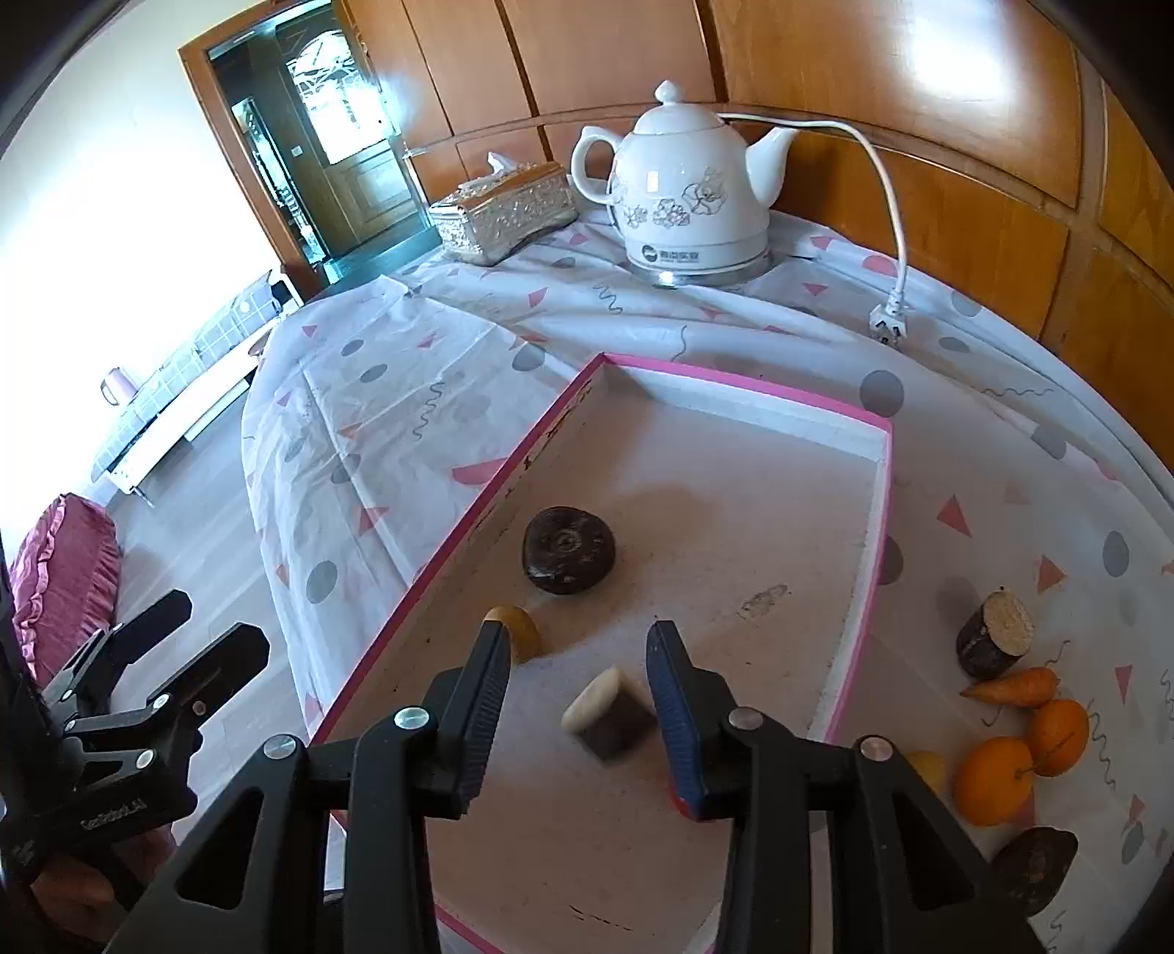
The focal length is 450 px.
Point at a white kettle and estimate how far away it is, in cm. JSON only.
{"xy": [690, 197], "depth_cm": 30.1}
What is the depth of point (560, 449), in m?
0.27
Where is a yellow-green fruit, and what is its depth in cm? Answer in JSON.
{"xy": [523, 634], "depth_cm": 19.1}
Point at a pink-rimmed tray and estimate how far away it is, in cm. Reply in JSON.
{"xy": [743, 494], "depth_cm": 22.7}
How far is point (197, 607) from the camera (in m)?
1.06
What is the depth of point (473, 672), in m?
0.09
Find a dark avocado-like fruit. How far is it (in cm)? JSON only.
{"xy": [569, 548], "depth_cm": 20.7}
